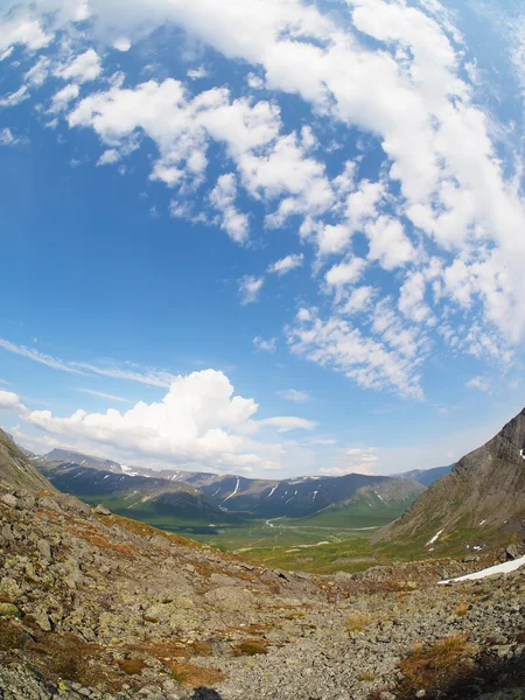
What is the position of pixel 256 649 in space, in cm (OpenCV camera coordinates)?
(-44, 2068, 2747)

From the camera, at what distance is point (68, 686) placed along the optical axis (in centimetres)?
1631

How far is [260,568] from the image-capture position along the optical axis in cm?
6084

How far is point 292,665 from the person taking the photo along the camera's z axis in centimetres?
2384

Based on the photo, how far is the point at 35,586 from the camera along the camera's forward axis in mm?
26219

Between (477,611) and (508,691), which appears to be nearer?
(508,691)

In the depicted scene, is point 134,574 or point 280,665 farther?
point 134,574

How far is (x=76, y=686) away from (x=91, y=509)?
51.2 meters

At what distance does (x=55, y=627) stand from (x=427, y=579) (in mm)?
65816

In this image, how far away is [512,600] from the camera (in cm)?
2795

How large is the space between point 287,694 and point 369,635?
11.5m

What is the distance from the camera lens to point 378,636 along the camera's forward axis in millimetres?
27688

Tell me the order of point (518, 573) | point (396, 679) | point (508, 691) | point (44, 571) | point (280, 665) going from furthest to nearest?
1. point (518, 573)
2. point (44, 571)
3. point (280, 665)
4. point (396, 679)
5. point (508, 691)

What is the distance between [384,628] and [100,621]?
2030 centimetres

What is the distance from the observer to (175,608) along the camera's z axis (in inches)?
1319

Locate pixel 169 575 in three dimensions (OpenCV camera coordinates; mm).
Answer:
(-10188, 24797, 43656)

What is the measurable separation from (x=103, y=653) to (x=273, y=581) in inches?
1547

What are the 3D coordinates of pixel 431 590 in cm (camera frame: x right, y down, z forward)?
(2060, 2944, 4856)

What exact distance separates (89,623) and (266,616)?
1852 cm

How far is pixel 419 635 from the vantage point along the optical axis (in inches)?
1018

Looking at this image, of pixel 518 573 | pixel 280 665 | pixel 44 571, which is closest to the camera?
pixel 280 665

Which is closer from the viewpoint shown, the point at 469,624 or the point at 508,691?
the point at 508,691

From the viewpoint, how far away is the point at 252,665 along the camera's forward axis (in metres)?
23.9
